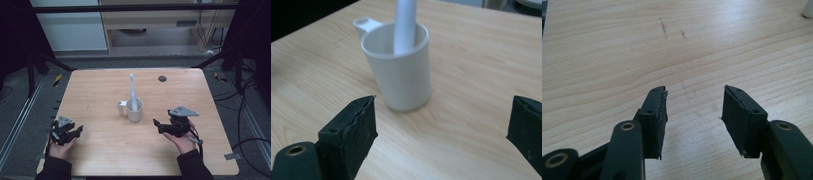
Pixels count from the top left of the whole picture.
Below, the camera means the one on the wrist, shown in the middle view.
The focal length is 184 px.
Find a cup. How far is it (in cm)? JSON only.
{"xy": [401, 70], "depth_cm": 20.6}
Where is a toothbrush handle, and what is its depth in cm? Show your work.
Pixel: (404, 20)
Endpoints: (395, 24), (415, 24)
Span in pixels = 415 - 395 = 20 px
Physical span ~ 2.3 cm
Distance from the camera = focal length * physical span / span in pixels = 184 * 2.3 / 20 = 21.2 cm
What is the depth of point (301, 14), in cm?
85.7
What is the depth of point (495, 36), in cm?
36.5
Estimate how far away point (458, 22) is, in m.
0.42
